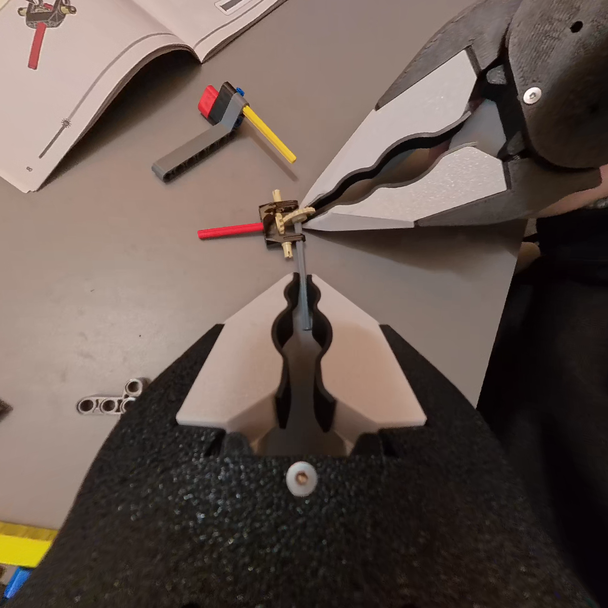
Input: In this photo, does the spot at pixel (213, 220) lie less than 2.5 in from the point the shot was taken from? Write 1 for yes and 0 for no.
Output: 0
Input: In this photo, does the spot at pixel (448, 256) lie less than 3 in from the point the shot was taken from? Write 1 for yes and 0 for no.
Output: 0
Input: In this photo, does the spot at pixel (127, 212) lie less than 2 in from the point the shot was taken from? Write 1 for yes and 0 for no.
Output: 0
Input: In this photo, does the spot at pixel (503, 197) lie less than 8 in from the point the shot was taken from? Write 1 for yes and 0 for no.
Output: 1
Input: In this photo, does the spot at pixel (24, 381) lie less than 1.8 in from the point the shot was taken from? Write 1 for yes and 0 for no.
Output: 0
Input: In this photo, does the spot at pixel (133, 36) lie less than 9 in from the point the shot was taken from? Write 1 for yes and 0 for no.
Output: 1
